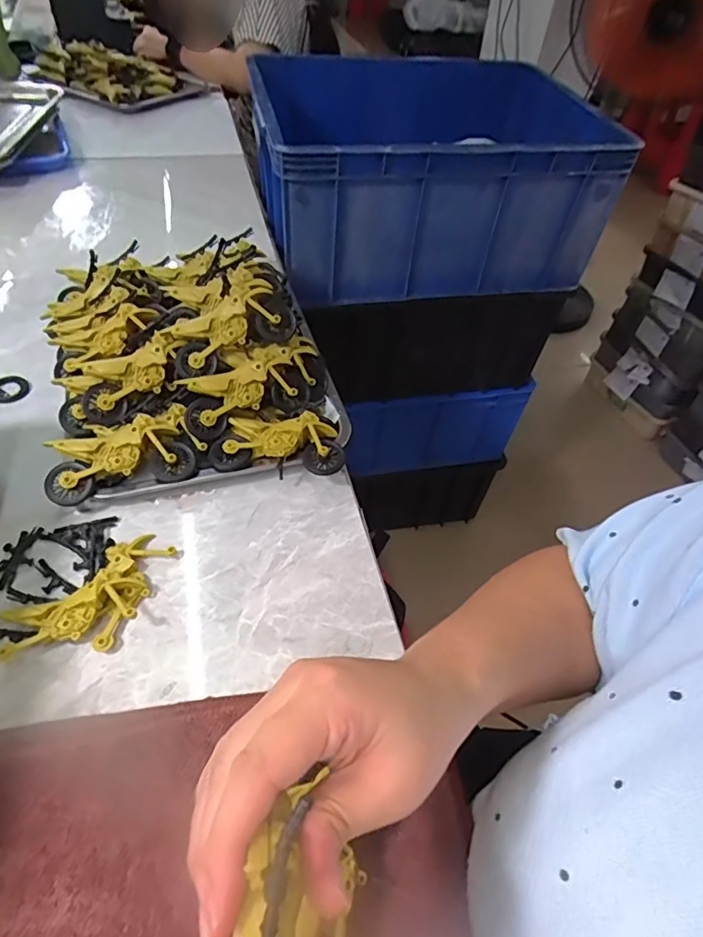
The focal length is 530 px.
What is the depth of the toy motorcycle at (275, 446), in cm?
50.0
